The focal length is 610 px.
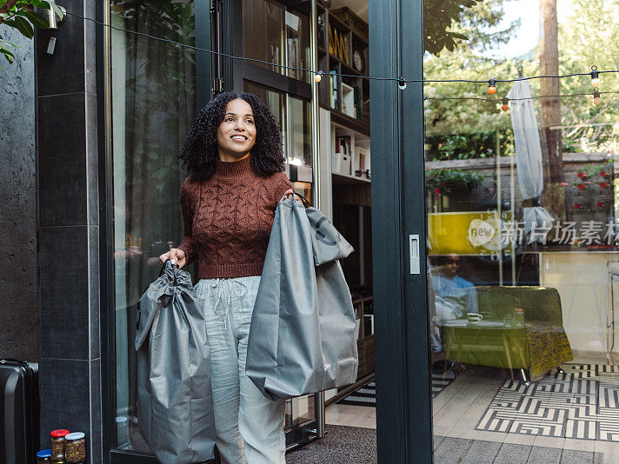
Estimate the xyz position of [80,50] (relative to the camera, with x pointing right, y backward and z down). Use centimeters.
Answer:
(-98, -262, -78)

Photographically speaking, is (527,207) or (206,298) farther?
(527,207)

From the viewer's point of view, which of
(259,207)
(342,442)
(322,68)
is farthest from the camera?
(322,68)

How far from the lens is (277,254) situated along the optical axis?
1695 millimetres

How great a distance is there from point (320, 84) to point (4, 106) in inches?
74.6

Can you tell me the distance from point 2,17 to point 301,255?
135 cm

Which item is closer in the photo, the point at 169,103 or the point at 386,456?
the point at 386,456

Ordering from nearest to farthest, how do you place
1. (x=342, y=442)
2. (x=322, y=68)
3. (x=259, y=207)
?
(x=259, y=207)
(x=342, y=442)
(x=322, y=68)

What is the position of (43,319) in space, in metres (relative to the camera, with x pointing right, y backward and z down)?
(-1.17, -2.68, 0.38)

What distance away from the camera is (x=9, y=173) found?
353 cm

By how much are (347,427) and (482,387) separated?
1.22m

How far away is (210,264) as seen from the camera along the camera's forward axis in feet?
6.18

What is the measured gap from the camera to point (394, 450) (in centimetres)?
204

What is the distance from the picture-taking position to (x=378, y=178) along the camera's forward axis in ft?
6.72

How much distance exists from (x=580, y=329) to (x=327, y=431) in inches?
58.8

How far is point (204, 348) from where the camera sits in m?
1.82

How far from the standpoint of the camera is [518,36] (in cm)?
234

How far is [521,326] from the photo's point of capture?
2260 mm

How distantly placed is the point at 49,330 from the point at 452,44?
205 centimetres

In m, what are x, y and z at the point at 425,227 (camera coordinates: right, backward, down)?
(0.39, -2.02, -0.02)

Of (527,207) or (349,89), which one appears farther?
(349,89)

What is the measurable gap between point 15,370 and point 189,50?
1549mm

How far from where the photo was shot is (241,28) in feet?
8.54
